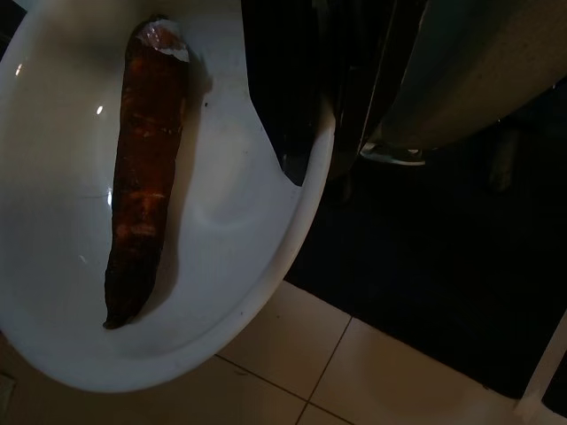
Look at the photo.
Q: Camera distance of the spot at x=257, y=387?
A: ~68.3 centimetres
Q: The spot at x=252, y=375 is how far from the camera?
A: ~68.2 centimetres
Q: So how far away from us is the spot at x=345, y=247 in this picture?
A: ~66.2 centimetres
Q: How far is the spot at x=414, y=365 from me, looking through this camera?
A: ~65.9 centimetres
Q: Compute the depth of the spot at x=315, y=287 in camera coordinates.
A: ~66.7 centimetres
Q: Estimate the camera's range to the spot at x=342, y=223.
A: ~66.1 centimetres
